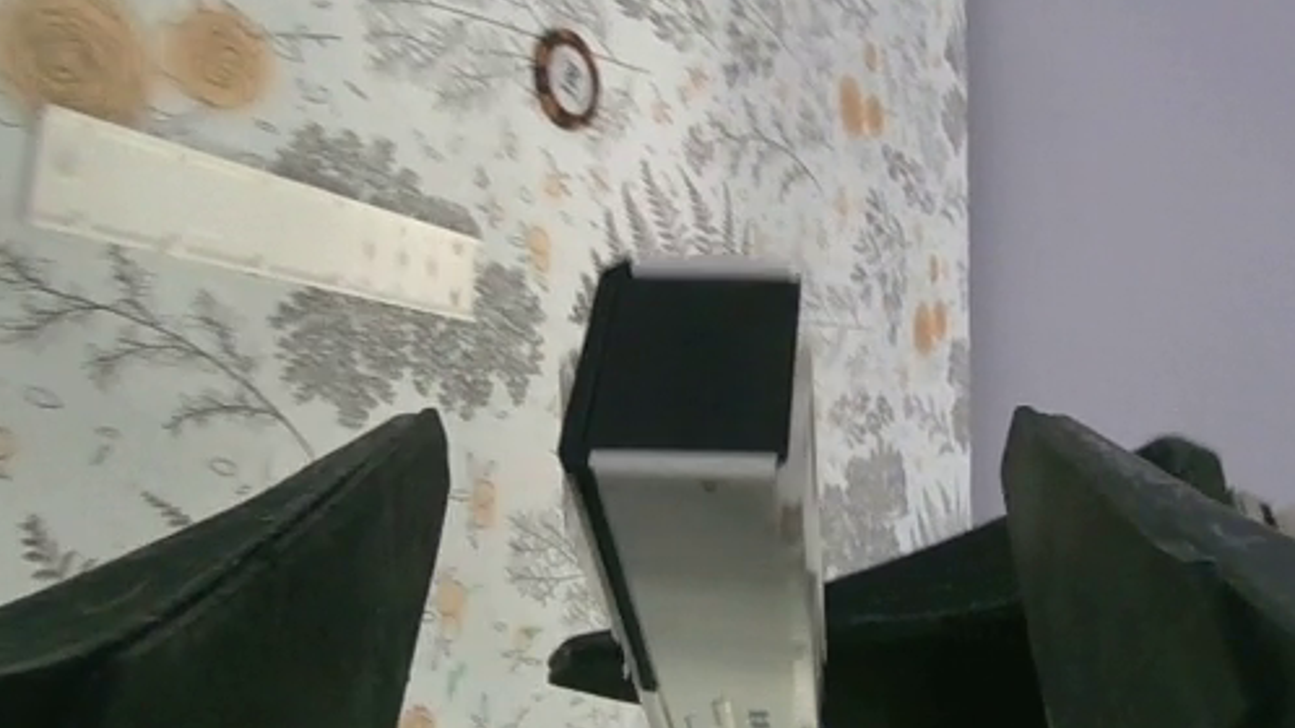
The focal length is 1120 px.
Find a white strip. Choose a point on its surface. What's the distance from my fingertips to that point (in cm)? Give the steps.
Where the fingertips would meet: at (732, 439), depth: about 14.9 cm
White strip: at (126, 188), depth: about 27.5 cm
Forward = object depth - fingertip depth = 27.5 - 14.9 = 12.6 cm
Right of the fingertips: about -15.2 cm
Down from the fingertips: about -4.6 cm
Total distance = sqrt(forward^2 + right^2 + down^2) = sqrt(12.6^2 + (-15.2)^2 + (-4.6)^2) = 20.3 cm
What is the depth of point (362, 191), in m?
0.346
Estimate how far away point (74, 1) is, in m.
0.267
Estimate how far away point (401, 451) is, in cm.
12.6
